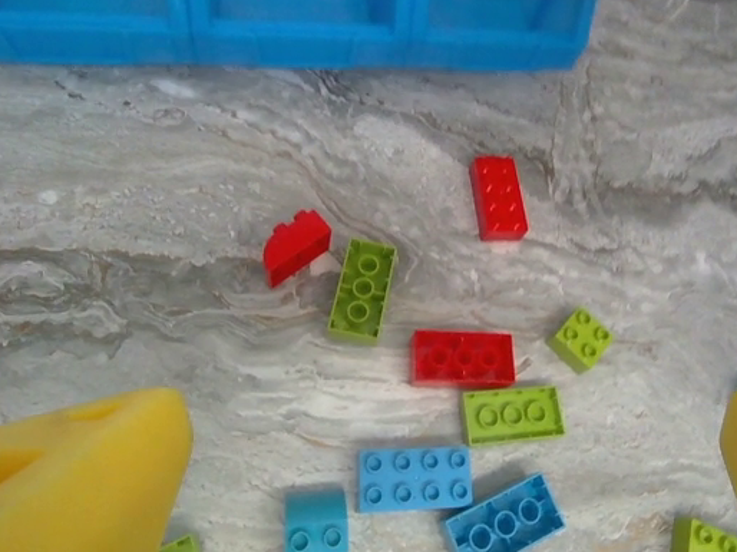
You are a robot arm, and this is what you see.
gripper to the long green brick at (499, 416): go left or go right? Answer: right
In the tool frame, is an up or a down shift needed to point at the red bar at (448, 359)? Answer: down
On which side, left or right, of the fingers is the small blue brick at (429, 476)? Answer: left
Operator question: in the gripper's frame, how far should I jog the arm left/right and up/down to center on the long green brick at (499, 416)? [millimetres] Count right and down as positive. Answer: [29, 195]
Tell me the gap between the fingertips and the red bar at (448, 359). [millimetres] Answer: 263
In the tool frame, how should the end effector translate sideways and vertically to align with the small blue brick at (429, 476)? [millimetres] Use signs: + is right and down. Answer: [-13, 200]
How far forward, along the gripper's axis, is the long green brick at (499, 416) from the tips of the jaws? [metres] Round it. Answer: 0.19
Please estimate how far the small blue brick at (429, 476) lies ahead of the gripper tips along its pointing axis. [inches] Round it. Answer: 6
